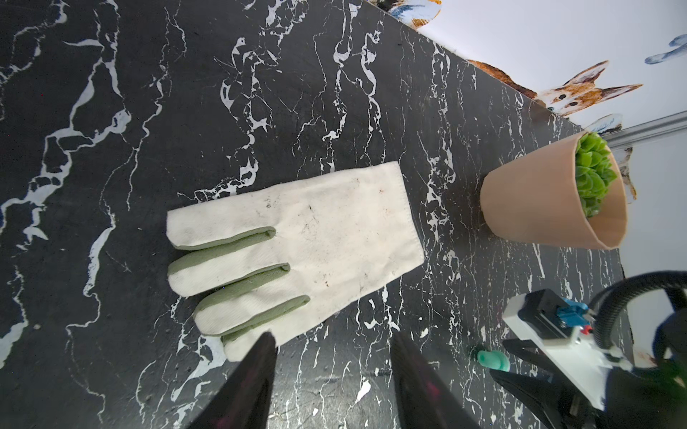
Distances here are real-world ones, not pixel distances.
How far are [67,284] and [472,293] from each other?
1.411 feet

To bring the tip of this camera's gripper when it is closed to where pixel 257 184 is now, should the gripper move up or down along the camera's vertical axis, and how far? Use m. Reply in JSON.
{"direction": "up", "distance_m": 0.073}

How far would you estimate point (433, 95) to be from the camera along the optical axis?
36.8 cm

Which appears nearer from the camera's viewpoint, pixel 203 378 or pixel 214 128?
pixel 203 378

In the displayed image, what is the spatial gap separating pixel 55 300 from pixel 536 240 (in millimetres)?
494

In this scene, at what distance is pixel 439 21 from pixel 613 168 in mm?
318

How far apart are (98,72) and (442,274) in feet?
1.336

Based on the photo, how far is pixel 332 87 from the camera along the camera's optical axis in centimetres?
29.1

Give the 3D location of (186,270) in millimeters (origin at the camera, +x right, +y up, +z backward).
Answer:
(-120, -46, -193)

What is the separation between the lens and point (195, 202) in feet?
0.696

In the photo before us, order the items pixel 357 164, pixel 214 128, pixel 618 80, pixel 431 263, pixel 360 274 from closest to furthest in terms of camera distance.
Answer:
pixel 214 128 < pixel 360 274 < pixel 357 164 < pixel 431 263 < pixel 618 80

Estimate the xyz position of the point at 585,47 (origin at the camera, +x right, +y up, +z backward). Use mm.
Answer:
(433, 262, -415)

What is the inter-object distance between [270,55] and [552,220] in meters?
0.372

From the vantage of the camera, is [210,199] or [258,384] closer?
[258,384]

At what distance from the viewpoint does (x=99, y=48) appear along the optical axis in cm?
19.7

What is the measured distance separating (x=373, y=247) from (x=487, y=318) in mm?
222

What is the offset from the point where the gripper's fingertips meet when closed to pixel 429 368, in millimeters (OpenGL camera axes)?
(29, 5, 21)

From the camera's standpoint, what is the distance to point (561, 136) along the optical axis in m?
0.533

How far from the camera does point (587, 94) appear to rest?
1.694ft

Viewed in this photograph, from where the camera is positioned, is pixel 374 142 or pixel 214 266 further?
pixel 374 142

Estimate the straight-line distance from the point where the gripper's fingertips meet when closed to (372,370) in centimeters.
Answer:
20.7

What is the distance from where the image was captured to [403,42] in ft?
1.167

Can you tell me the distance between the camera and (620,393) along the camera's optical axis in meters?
0.207

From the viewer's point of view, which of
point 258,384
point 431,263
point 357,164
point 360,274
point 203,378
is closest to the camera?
point 258,384

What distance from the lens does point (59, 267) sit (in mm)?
171

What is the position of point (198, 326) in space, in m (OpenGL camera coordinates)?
(-0.107, -0.085, -0.187)

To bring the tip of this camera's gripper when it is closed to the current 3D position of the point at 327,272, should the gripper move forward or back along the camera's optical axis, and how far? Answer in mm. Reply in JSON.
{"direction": "forward", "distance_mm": 151}
